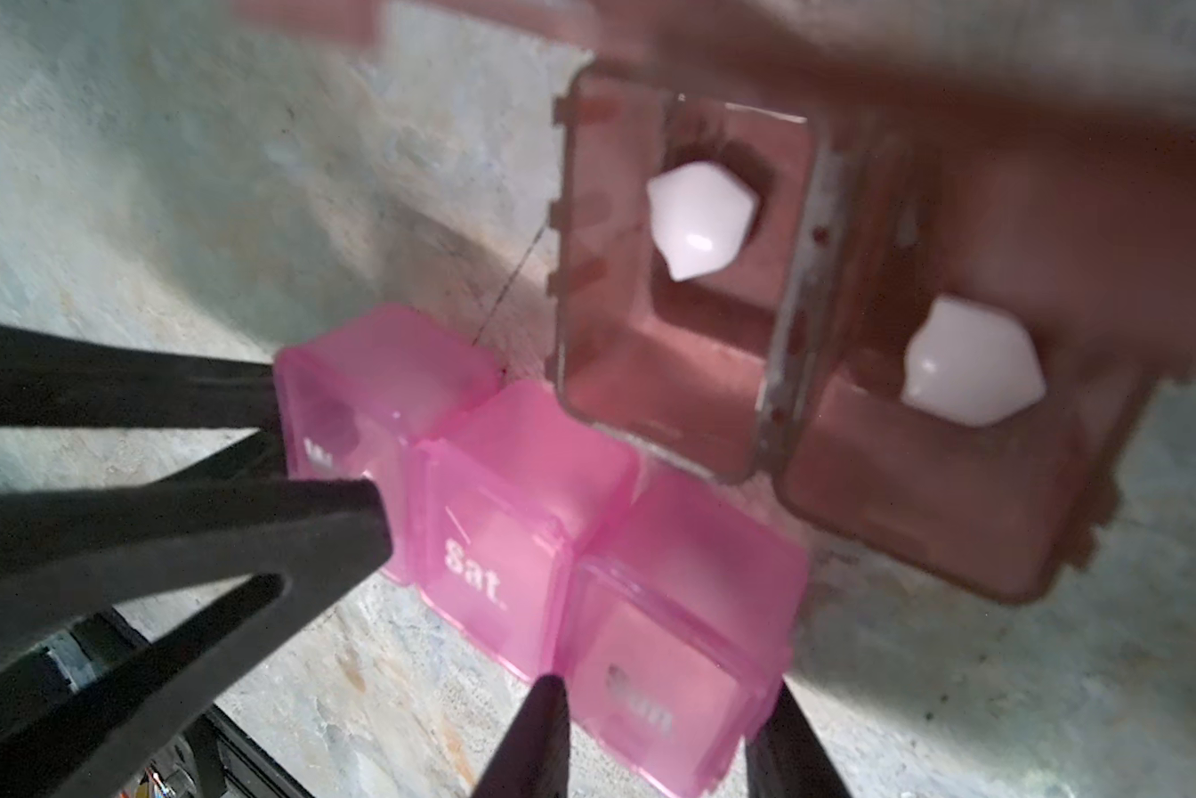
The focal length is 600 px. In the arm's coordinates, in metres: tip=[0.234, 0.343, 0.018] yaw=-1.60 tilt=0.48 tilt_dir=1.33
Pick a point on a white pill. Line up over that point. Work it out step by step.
White pill: at (703, 203)
Where the gripper would land: (646, 704)
Offset right in the picture ≈ 0.003 m
Offset up in the picture ≈ 0.072 m
Picture right, in the arm's axes = (cos(yaw), sin(yaw)) = (cos(-1.60), sin(-1.60)) = (-0.029, -1.000)
Picture up, in the arm's axes = (-sin(yaw), cos(yaw)) = (1.000, -0.029)
Move = offset right · picture right + offset up · picture up = 0.003 · (-0.029, -1.000) + 0.072 · (1.000, -0.029) = (0.072, -0.005) m
New position = tip + move = (0.234, 0.343) + (0.072, -0.005) = (0.306, 0.338) m
Length of the move = √(0.072² + (-0.005)²) = 0.072 m
Lined up before moving (within 0.02 m)? 0.072 ≥ 0.02, so no
